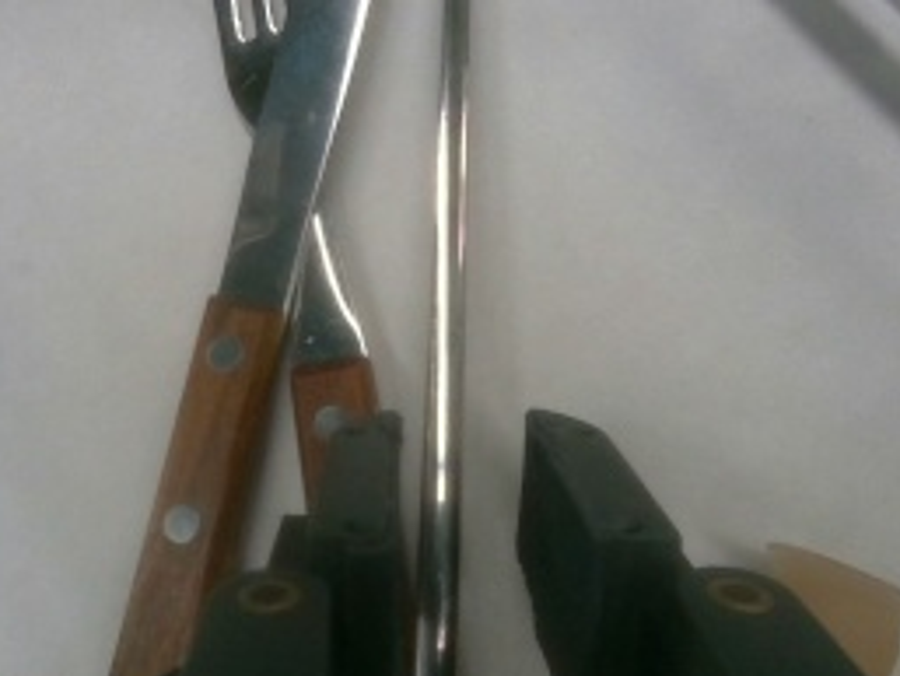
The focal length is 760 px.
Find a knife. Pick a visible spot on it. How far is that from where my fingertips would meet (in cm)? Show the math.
Where the fingertips would meet: pixel (455, 465), depth ≈ 11.2 cm
Knife: pixel (190, 541), depth ≈ 11.9 cm
Forward = object depth - fingertip depth = 11.9 - 11.2 = 0.7 cm
Right of the fingertips ≈ -4.1 cm
Down from the fingertips ≈ 1.2 cm
Straight-line distance = √(forward² + right² + down²) = √(0.7² + (-4.1)² + 1.2²) = 4.3 cm
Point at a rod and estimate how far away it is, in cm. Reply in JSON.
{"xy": [439, 534], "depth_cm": 11.8}
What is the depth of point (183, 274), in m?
0.138
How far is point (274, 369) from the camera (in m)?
0.124
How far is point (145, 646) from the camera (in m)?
0.117
